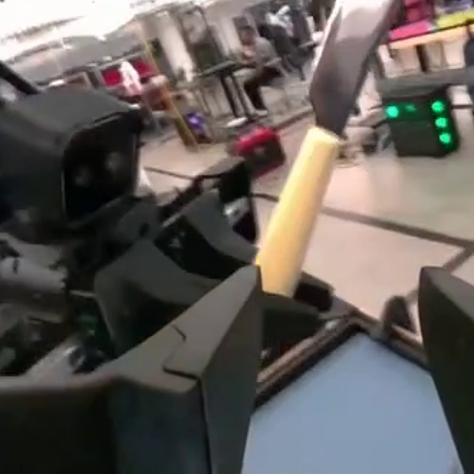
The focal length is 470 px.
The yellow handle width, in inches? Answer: 0.6
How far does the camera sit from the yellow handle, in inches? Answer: 6.7
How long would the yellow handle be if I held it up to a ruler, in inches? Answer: 2.5
